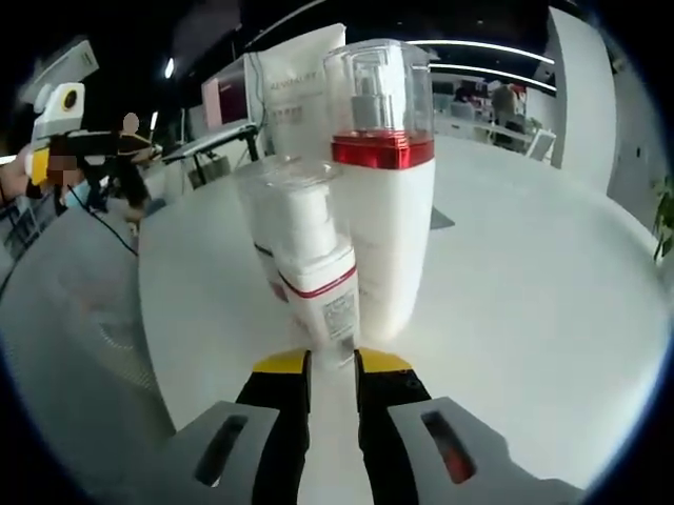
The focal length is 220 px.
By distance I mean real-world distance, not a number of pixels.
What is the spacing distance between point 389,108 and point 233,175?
652 millimetres

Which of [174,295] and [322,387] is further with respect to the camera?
[174,295]

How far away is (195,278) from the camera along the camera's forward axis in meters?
0.23

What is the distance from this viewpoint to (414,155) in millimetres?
73

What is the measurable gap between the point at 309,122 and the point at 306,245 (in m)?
0.07

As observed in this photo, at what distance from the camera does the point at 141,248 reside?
1.044 ft

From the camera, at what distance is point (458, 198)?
1.019 ft

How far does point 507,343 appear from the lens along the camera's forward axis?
0.12 meters

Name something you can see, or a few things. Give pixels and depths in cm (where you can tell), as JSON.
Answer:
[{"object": "tall red-collared bottle", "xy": [381, 189], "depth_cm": 7.9}, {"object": "table", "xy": [527, 274]}, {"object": "small pump bottle", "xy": [305, 279], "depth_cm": 8.0}]

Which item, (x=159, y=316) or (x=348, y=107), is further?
(x=159, y=316)

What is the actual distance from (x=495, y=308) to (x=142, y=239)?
1.949 ft

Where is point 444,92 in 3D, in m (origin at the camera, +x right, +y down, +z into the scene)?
(2.153, -3.126, 3.070)

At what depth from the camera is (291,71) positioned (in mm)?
86

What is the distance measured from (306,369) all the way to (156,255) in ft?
1.15

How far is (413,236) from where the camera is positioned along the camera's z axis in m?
0.09

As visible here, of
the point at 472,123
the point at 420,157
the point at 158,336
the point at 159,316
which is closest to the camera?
the point at 420,157

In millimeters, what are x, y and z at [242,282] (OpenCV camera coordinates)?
(-92, 30, 214)

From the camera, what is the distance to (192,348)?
5.95 inches
